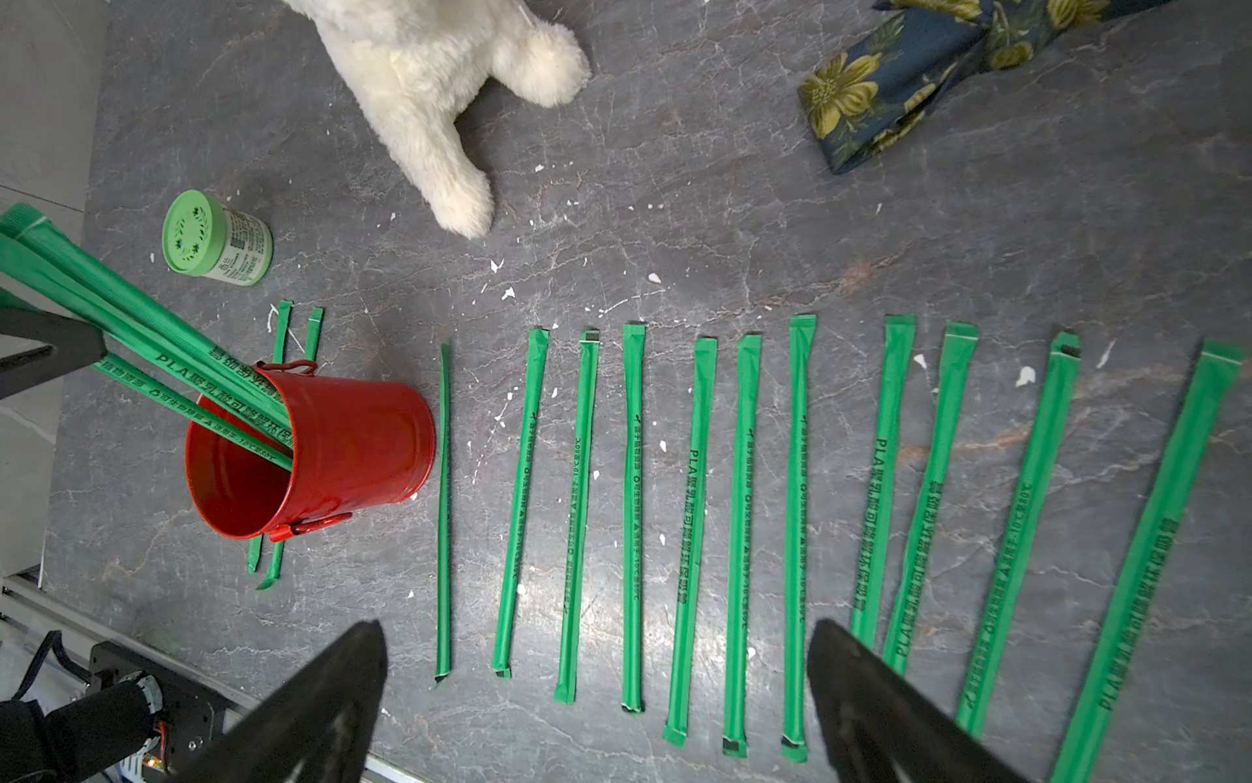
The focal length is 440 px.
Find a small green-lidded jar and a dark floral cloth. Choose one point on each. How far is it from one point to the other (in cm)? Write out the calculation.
Small green-lidded jar: at (215, 243), depth: about 36.9 cm
Dark floral cloth: at (871, 93), depth: about 23.9 cm
Gap across the image: about 47.4 cm
Depth gap = 36.9 - 23.9 = 13.0 cm
Distance = sqrt(gap across the image^2 + depth gap^2) = sqrt(47.4^2 + 13.0^2) = 49.2 cm
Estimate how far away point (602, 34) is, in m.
0.316
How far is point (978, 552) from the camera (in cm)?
23.3
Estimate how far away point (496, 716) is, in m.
0.316
